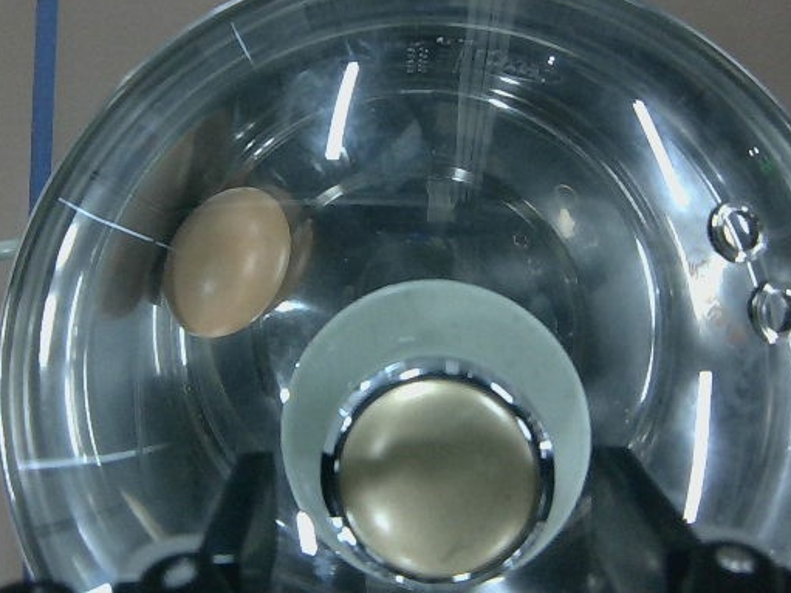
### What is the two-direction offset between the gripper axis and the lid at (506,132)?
Move the gripper 36 mm to the right and 78 mm up.

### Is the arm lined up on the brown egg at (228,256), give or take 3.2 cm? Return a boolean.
False

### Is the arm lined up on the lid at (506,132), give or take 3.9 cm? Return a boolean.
False

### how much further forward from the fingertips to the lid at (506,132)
It's 116 mm.

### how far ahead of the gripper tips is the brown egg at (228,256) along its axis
I'd say 102 mm.

